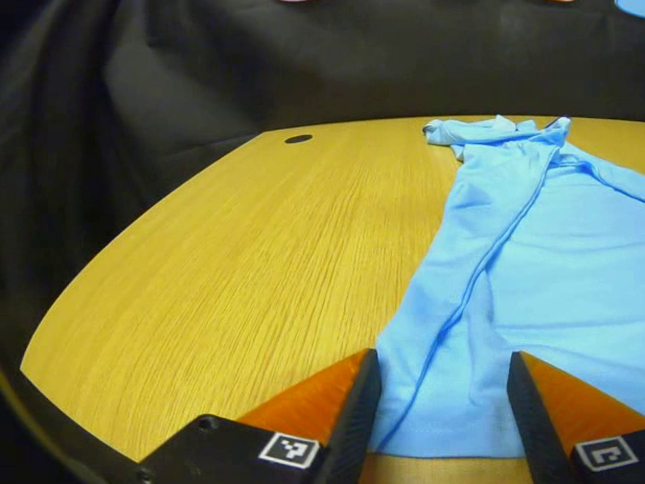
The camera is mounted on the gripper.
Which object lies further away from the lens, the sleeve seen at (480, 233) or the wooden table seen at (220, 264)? The wooden table, I'd say.
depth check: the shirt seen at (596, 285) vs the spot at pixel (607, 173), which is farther It's the spot at pixel (607, 173).
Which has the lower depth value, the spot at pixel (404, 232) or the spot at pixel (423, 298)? Should be the spot at pixel (423, 298).
